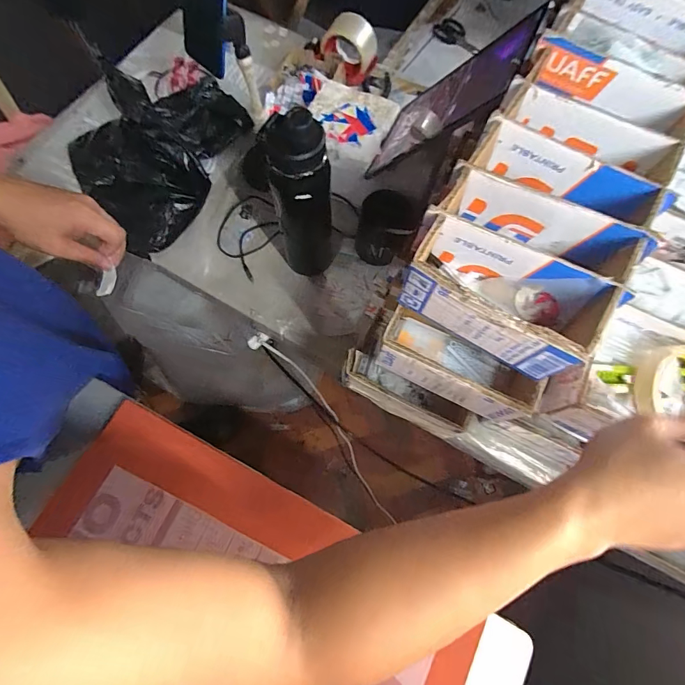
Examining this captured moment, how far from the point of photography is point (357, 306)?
63.4cm

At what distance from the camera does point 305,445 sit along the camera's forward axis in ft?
4.313

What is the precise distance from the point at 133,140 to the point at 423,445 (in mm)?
1136

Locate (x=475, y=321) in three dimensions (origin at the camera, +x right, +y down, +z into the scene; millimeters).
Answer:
(109, -17, 314)

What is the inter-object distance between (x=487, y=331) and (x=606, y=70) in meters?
0.308

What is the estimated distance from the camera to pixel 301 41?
84.3 centimetres

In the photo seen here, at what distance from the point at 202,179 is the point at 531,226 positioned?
1.794 feet

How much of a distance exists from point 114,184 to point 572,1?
70.5 centimetres

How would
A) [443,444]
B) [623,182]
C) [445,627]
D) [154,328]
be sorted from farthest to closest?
1. [443,444]
2. [154,328]
3. [623,182]
4. [445,627]

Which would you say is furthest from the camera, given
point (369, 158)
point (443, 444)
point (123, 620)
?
point (443, 444)

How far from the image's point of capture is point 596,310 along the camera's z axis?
323mm

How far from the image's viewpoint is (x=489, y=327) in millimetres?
310

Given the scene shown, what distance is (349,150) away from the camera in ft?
1.954

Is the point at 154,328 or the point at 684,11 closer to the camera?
the point at 684,11

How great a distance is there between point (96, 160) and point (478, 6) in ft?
3.261

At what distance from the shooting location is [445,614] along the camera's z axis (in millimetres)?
242

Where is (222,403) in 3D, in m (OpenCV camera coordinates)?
(-0.375, 0.190, 1.195)

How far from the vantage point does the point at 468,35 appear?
921 mm

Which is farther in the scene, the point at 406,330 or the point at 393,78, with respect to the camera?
the point at 393,78

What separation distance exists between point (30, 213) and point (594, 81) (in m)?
0.599

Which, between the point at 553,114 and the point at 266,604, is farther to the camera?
the point at 553,114

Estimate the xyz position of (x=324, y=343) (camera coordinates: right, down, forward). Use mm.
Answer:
(-28, 2, 615)

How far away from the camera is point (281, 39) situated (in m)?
0.845
